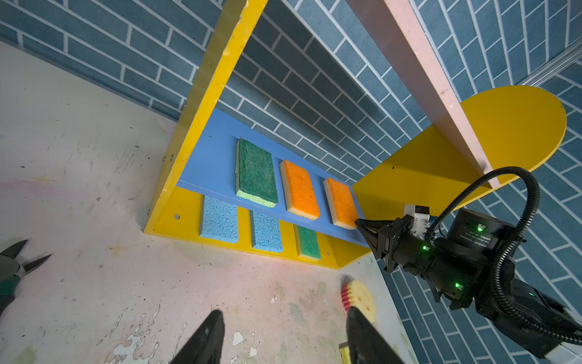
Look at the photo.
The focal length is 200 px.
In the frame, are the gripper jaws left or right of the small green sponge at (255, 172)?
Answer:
Right
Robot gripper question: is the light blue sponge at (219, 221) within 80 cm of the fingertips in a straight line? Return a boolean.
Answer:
True
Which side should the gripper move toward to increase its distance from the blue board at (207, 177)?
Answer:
Right
